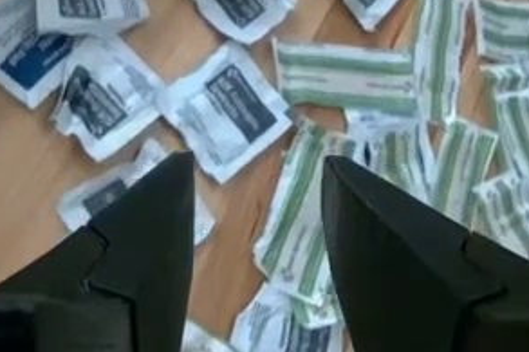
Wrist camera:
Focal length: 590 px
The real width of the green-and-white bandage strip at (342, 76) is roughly 35 mm.
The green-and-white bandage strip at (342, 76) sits 314 mm from the camera.
